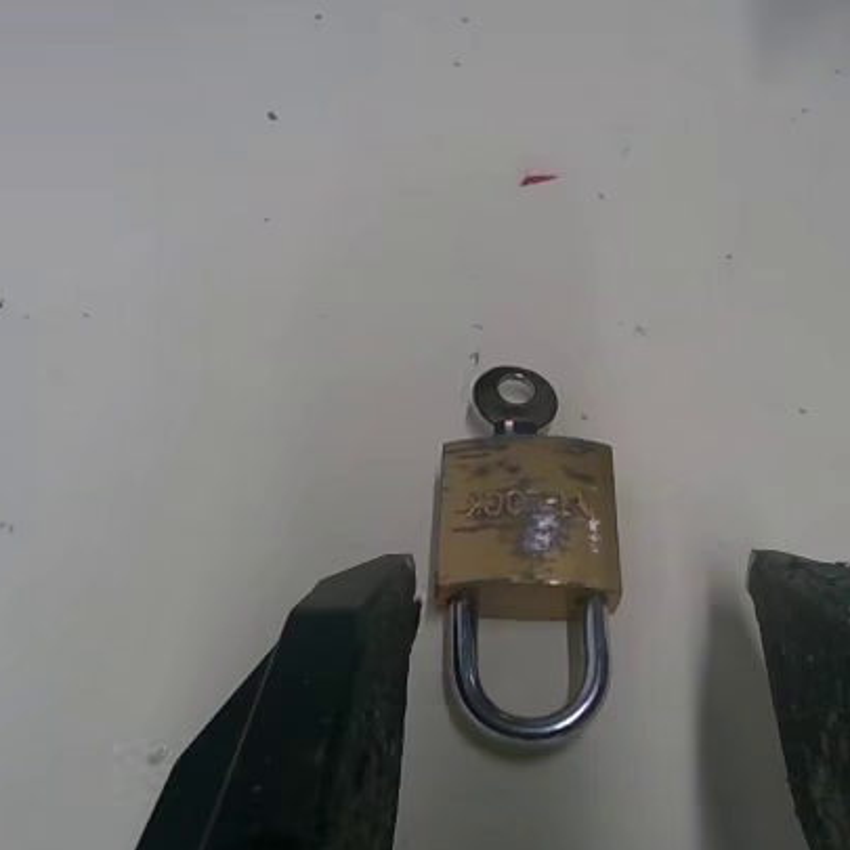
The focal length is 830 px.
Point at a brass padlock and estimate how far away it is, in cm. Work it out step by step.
Location: (527, 523)
Edge pixels: (437, 555), (618, 555)
Size in the image = 618 - 437 = 181 px
Actual size ≈ 2.2 cm
Distance = focal length · actual size / size in the image = 830 · 2.2 / 181 = 10.1 cm
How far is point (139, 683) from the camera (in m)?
0.10
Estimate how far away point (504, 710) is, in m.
0.10
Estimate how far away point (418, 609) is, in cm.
10.7
